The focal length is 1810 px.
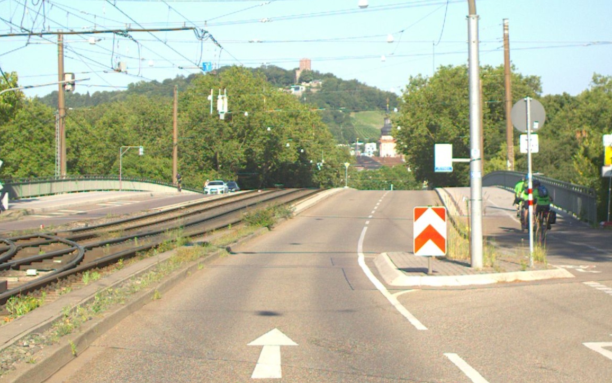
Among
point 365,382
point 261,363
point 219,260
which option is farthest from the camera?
point 219,260

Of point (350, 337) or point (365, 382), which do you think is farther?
point (350, 337)

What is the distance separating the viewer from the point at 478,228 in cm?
3454

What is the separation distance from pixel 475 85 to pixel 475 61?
394mm

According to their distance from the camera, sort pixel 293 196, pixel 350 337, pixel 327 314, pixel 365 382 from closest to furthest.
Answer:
pixel 365 382
pixel 350 337
pixel 327 314
pixel 293 196

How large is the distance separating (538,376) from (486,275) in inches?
563

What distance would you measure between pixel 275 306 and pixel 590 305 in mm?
4222

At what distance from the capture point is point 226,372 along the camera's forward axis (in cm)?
1491

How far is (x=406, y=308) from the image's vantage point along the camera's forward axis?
74.7 ft

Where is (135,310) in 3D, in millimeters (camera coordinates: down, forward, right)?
(1317, 20270, -1905)

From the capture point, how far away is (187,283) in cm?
2762

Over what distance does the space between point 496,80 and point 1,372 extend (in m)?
18.7

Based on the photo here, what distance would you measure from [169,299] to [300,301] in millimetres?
1730

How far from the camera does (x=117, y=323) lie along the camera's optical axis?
18.5m

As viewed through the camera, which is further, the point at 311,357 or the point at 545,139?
the point at 545,139

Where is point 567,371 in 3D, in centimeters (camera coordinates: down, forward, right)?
(147, 1494, 216)

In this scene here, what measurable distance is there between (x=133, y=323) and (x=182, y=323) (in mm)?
536

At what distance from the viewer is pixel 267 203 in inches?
2376

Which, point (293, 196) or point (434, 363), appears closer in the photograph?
point (434, 363)

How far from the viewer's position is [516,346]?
1748 cm

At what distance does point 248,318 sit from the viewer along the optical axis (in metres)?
20.7

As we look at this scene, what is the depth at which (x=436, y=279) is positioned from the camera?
92.5 ft

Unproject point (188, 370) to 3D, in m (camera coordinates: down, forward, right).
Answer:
(1.47, 15.02, -0.98)
